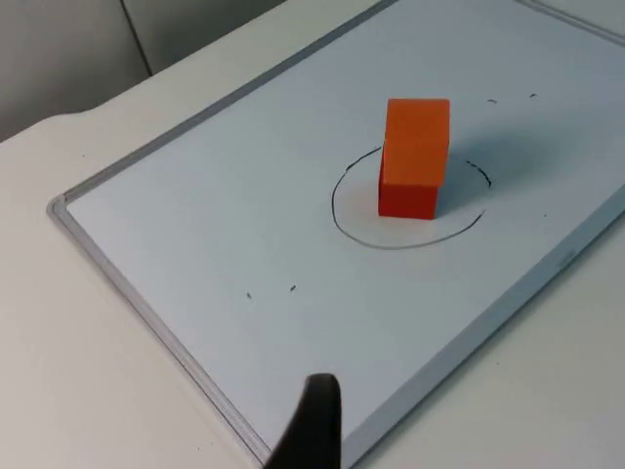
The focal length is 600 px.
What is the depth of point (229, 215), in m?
0.568
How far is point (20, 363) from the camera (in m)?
0.498
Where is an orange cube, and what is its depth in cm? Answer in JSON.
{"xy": [417, 141], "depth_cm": 47.3}
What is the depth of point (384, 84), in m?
0.663
